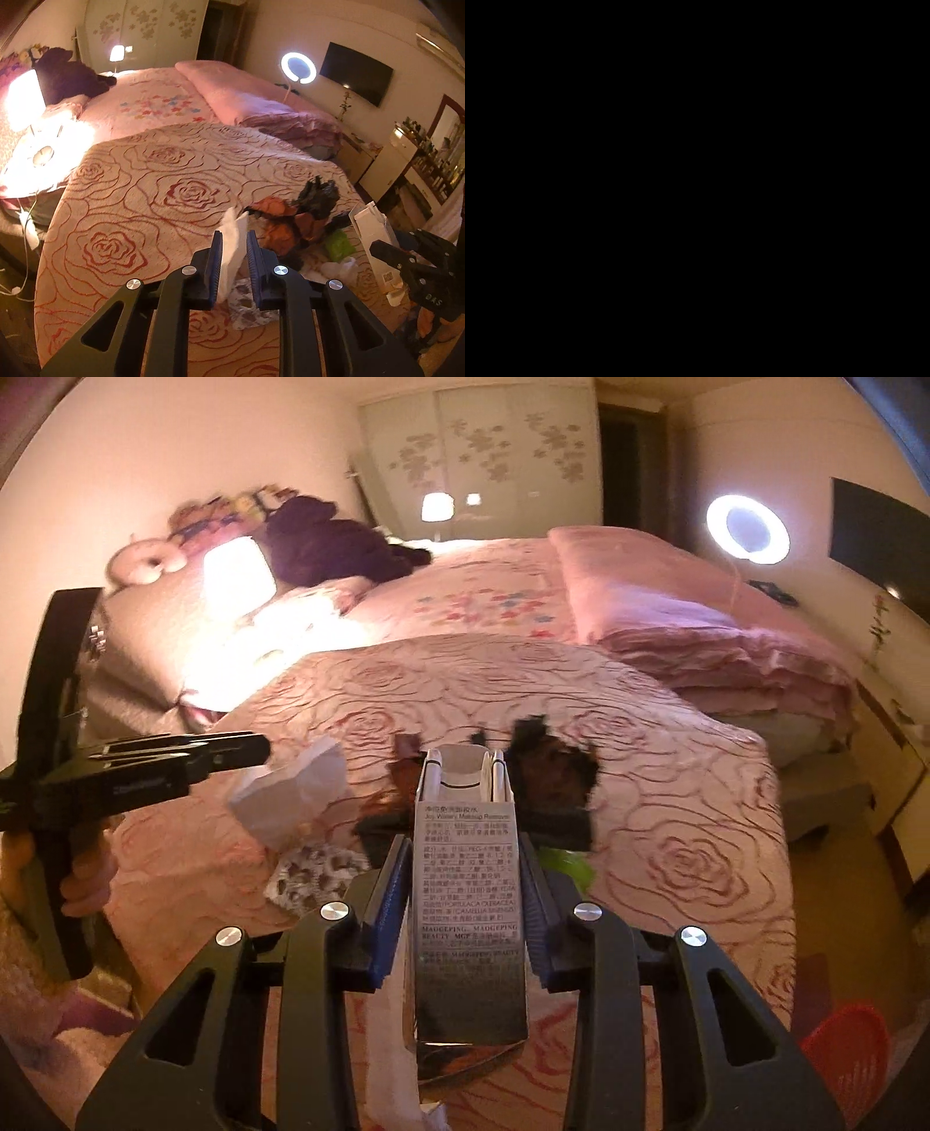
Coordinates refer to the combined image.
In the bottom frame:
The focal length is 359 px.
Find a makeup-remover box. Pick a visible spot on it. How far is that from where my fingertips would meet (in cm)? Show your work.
Where the fingertips would meet: at (465, 857), depth ~ 12.9 cm
Makeup-remover box: at (467, 900), depth ~ 9.4 cm
Forward = object depth - fingertip depth = 9.4 - 12.9 = -3.5 cm
Right of the fingertips ~ 0.1 cm
Down from the fingertips ~ 0.3 cm
Straight-line distance = sqrt(forward**2 + right**2 + down**2) = sqrt((-3.5)**2 + 0.1**2 + 0.3**2) = 3.5 cm
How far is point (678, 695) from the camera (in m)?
0.60
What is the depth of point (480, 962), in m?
0.08
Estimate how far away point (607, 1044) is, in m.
0.04
